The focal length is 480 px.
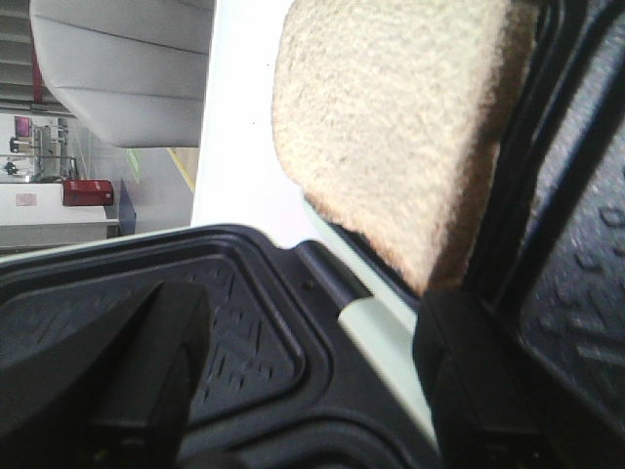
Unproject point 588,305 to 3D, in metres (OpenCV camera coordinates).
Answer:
(0.078, 0.026, 0.137)

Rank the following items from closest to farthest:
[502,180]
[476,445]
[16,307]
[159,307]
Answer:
[476,445], [159,307], [502,180], [16,307]

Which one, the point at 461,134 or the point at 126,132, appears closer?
the point at 461,134

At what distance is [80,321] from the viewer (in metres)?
0.195

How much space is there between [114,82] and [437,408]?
1.284 meters

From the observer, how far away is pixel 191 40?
1.241 meters

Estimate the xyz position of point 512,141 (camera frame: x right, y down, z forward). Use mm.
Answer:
(62, -22, 151)

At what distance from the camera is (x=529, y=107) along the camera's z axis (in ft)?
0.477

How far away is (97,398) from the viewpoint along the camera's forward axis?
7.8cm

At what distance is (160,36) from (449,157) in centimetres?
121.5

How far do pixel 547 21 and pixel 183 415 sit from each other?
140 millimetres

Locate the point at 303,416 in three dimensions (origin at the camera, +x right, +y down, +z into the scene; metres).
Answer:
(-0.003, 0.069, 0.163)

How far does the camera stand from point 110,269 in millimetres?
219

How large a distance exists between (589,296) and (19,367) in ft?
0.452

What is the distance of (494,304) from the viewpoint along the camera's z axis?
6.35 inches

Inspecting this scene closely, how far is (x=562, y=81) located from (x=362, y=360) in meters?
0.116

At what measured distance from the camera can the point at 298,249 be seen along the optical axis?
0.232m

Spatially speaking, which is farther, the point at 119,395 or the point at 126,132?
the point at 126,132

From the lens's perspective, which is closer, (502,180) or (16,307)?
(502,180)

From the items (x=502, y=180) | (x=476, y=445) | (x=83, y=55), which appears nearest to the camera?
(x=476, y=445)

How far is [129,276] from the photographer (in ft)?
0.721

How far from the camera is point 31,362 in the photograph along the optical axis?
3.02 inches

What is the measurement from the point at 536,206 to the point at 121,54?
1.251m
